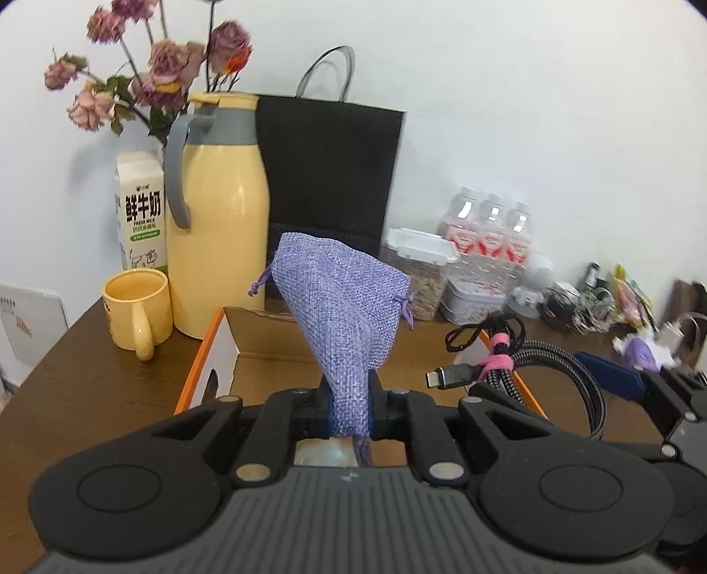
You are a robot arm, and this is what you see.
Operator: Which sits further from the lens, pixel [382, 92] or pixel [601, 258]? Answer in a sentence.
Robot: Seen from the camera, of pixel [601, 258] and pixel [382, 92] the further one is pixel [601, 258].
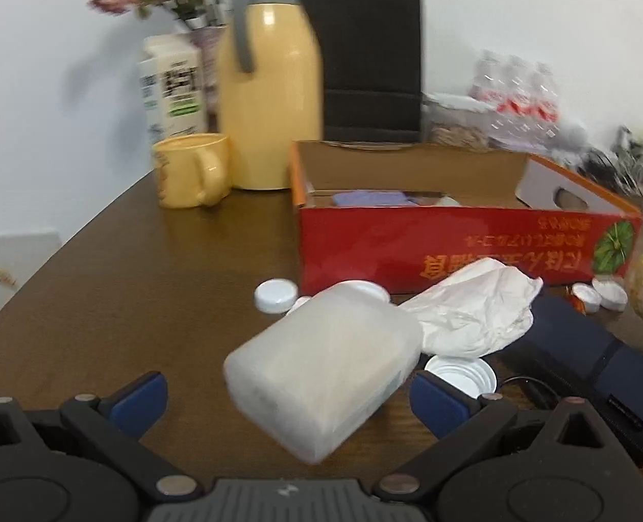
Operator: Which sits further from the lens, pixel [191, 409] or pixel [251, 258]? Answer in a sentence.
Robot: Seen from the camera, of pixel [251, 258] and pixel [191, 409] the further one is pixel [251, 258].
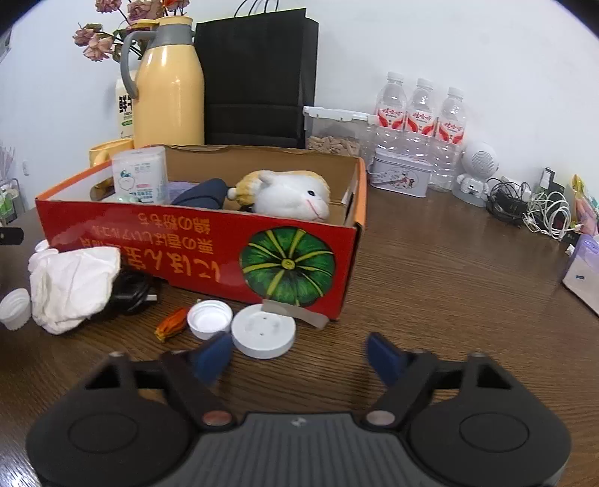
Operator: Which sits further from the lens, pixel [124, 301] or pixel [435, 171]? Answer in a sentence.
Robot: Seen from the camera, of pixel [435, 171] and pixel [124, 301] the further one is pixel [435, 171].
